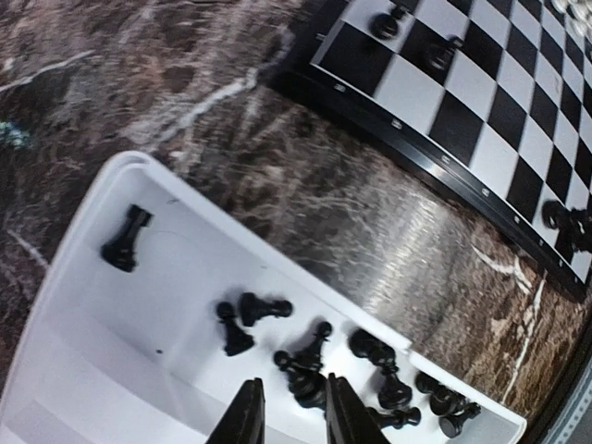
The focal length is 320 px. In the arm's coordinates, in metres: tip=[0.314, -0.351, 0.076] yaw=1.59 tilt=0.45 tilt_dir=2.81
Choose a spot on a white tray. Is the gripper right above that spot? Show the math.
White tray: pixel (91, 381)
Where the gripper would land: (276, 335)
Offset right in the picture ≈ -0.100 m
Offset up in the picture ≈ -0.027 m
Picture right, in the arm's axes = (cos(yaw), sin(yaw)) = (cos(1.59), sin(1.59)) = (-0.019, 1.000)
Picture up, in the arm's axes = (-sin(yaw), cos(yaw)) = (-1.000, -0.019)
Move = offset right × picture right + offset up × picture up = -0.100 × (-0.019, 1.000) + (-0.027) × (-1.000, -0.019) = (0.029, -0.099) m
Goal = tip + move = (0.314, -0.351) + (0.029, -0.099) = (0.343, -0.450) m
Distance to move = √(0.029² + (-0.099)²) = 0.103 m
Lined up (within 0.02 m)? 0.103 ≥ 0.02, so no
